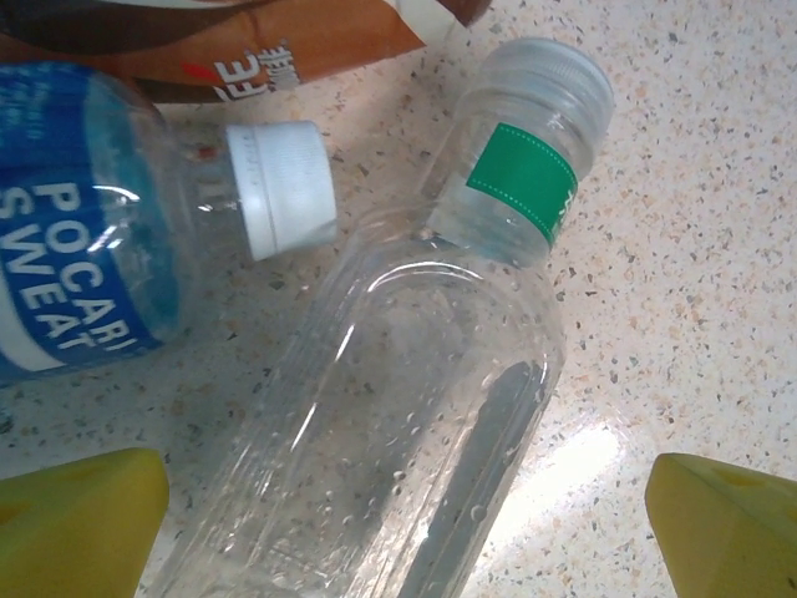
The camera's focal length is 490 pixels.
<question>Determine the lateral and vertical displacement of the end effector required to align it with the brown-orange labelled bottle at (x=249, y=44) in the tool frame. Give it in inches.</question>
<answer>Left by 1.4 inches and up by 2.9 inches.</answer>
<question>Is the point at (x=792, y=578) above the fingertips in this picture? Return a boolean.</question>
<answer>False.</answer>
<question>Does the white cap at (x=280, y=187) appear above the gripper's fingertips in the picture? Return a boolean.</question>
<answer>True.</answer>
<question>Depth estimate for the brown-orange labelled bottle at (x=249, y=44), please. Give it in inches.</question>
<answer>4.3 inches.</answer>
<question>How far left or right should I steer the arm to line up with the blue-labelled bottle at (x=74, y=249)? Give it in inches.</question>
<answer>Left by 2.2 inches.</answer>
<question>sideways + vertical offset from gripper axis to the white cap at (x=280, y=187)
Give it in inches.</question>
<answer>Left by 1.1 inches and up by 1.9 inches.</answer>
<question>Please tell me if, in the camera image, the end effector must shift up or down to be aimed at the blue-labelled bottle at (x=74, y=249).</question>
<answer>Up.</answer>
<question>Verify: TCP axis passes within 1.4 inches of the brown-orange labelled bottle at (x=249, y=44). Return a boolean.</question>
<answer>False</answer>
